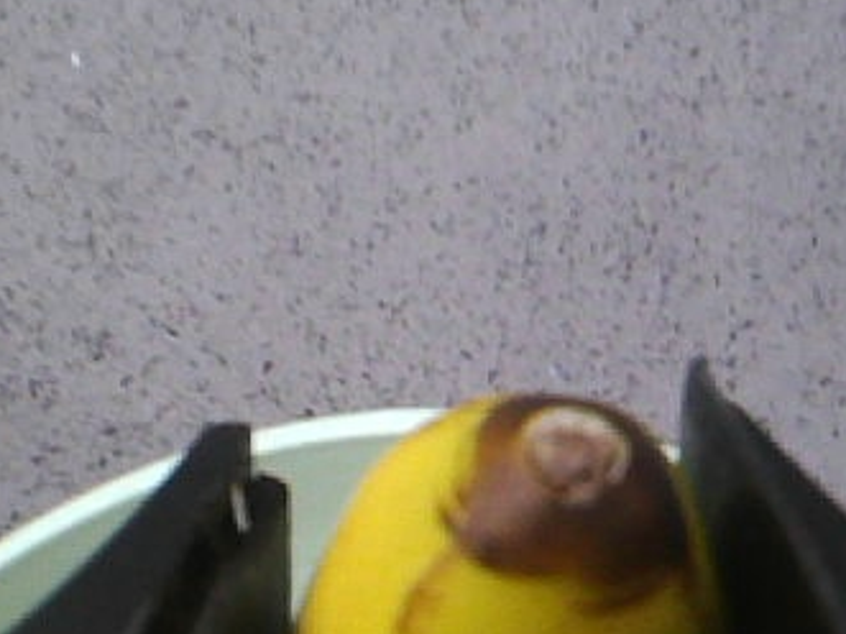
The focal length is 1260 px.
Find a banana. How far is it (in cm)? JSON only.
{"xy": [507, 630], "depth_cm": 8.4}
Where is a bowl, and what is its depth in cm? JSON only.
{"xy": [320, 453], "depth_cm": 17.4}
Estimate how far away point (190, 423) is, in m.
0.287
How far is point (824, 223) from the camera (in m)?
0.291
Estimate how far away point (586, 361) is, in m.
0.281
